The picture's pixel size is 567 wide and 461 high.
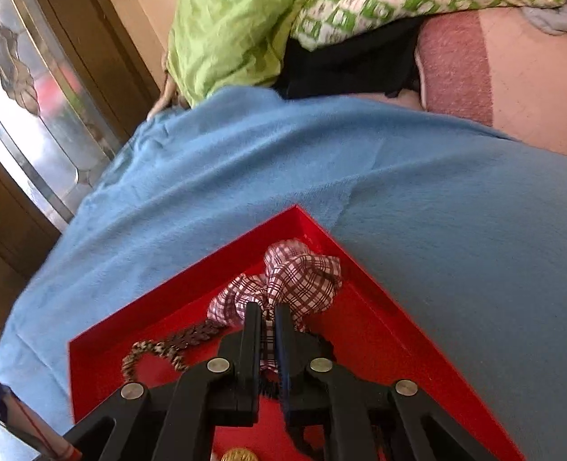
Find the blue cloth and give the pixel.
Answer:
[448, 221]

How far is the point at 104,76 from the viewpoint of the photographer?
655 mm

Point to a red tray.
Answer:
(358,261)

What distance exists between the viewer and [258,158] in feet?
1.009

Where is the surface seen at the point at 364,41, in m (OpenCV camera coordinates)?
(0.128, -0.284, 0.331)

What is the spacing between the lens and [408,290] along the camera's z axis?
7.02 inches

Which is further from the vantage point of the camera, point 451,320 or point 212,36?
point 212,36

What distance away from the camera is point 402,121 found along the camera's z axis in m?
0.301

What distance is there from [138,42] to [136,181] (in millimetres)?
734

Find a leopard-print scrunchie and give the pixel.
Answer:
(146, 356)

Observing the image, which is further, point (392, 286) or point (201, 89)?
point (201, 89)

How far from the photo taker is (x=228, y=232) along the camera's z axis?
250 millimetres

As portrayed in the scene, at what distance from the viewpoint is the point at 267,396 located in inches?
5.73

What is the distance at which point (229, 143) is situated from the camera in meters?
0.331

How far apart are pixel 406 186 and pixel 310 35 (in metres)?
0.296

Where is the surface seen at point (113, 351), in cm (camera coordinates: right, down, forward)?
(-14.9, 10.8, 19.4)

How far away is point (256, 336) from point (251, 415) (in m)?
0.036

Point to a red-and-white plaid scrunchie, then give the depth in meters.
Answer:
(304, 275), 0.141 meters

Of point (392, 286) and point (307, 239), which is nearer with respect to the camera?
point (392, 286)

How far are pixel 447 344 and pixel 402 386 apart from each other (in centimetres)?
10.8

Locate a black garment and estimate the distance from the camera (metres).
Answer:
(358, 59), 0.362 metres

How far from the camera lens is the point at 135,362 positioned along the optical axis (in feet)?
0.538
